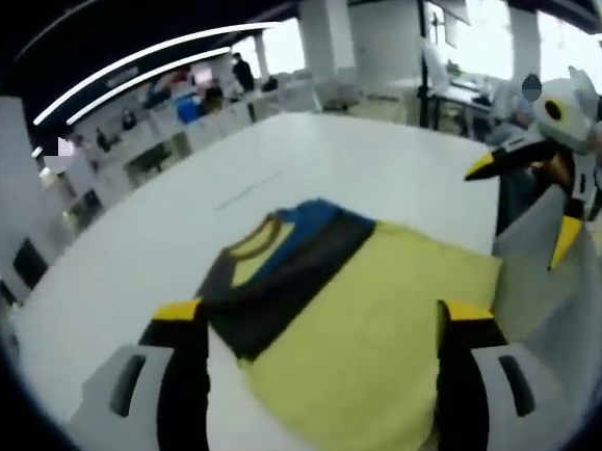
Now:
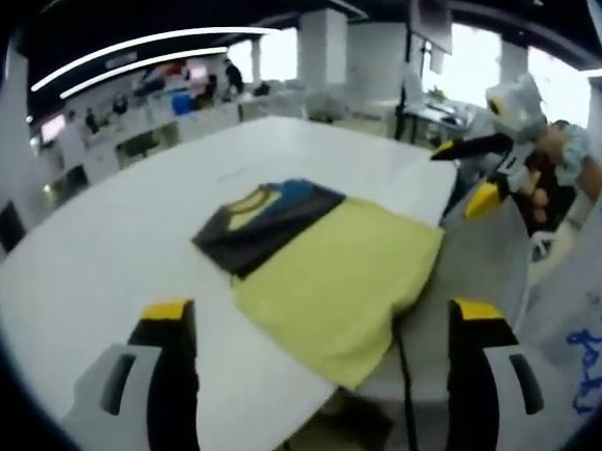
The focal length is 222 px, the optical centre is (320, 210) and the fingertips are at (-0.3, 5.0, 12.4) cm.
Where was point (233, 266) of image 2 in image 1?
[240, 343]
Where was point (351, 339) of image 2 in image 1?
[391, 425]
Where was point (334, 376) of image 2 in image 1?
out of view
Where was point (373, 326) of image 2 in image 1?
[418, 409]
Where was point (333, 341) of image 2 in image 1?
[366, 434]
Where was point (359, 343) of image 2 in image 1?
[400, 429]
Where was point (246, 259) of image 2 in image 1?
[256, 333]
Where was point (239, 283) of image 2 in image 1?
[249, 366]
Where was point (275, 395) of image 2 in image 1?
out of view
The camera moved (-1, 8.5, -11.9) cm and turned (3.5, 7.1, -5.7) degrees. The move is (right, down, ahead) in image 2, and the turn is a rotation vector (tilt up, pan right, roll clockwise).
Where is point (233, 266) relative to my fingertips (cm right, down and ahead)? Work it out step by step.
Same point in image 1: (240, 343)
Lens distortion: too large to triangulate
Depth by eye ~ 33.2 cm
Right of the camera ~ -14.2 cm
Down from the camera ~ 9.1 cm
Offset = (right, down, depth) - fingertips = (-14.2, 9.1, 33.2) - (-0.3, 5.0, 12.4) = (-13.9, 4.1, 20.8) cm
Would the fingertips close on that exact spot? no
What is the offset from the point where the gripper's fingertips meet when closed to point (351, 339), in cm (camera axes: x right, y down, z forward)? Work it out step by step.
Same point in image 1: (391, 425)
Lens distortion: too large to triangulate
Depth by eye ~ 24.6 cm
Right of the camera ~ 4.0 cm
Down from the camera ~ 16.4 cm
Offset = (right, down, depth) - fingertips = (4.0, 16.4, 24.6) - (-0.3, 5.0, 12.4) = (4.3, 11.4, 12.2) cm
Would the fingertips close on that exact spot? no
